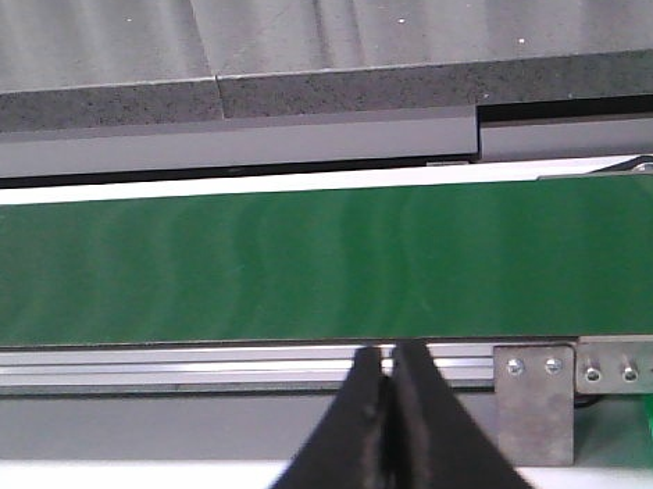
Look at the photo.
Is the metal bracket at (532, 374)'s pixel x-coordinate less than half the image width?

no

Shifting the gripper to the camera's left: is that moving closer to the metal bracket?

no

